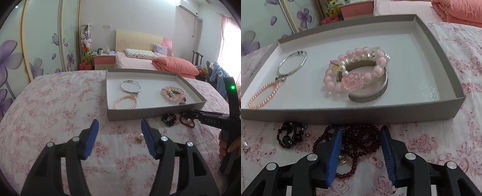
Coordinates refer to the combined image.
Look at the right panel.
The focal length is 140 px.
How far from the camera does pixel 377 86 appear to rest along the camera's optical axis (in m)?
0.159

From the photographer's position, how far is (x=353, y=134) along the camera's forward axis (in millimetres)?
130

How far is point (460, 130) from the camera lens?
112 mm

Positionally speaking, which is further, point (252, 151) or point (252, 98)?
point (252, 98)

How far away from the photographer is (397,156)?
7.7cm

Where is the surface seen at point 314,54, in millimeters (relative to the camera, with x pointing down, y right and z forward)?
(-83, -90, 247)

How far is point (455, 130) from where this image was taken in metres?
0.114

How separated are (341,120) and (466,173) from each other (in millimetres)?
132

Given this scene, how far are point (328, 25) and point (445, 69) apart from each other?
237 mm

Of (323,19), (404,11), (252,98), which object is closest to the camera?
(252,98)

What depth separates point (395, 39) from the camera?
225 mm

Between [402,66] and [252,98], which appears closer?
[402,66]

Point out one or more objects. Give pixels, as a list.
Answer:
- dark red bead strand (359, 143)

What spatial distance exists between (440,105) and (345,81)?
0.105m

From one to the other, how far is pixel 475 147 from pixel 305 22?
1966mm

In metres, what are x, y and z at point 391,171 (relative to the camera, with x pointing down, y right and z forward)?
(0.041, 0.017, 0.069)

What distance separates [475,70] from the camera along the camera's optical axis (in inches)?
6.00

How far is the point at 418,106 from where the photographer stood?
104mm
